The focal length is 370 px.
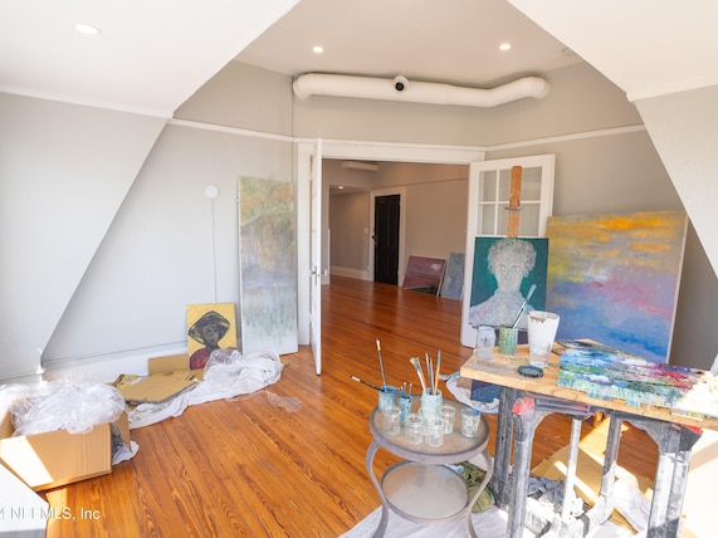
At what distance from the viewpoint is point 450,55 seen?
3.37 metres

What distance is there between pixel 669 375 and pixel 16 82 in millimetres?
3777

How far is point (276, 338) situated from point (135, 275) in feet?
4.56

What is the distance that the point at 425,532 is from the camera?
5.53ft

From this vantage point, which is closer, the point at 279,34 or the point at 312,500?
the point at 312,500

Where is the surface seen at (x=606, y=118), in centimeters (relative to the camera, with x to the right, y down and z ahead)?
(225, -136, 331)

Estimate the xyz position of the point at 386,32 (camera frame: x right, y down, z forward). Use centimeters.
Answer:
(22, -191, 297)

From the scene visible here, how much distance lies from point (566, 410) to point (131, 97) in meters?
3.10

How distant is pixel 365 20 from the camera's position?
2813 mm

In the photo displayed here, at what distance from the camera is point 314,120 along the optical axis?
12.7 ft

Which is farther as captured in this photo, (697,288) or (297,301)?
(297,301)

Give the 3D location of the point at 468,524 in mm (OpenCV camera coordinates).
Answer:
(473, 1102, 1586)

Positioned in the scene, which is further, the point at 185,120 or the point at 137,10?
the point at 185,120

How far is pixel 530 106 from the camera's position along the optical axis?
3768 mm

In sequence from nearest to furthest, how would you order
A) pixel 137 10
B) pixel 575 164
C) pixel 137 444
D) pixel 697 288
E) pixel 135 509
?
pixel 137 10, pixel 135 509, pixel 137 444, pixel 697 288, pixel 575 164

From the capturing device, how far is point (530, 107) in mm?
3770

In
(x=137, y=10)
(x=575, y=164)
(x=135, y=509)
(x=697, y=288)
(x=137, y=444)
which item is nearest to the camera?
(x=137, y=10)

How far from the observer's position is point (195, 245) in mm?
3484

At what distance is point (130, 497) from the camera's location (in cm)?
190

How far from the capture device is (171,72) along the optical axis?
214 centimetres

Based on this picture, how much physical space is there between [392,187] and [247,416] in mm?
6664

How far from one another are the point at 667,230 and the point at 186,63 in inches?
139

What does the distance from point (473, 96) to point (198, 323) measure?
3.53m
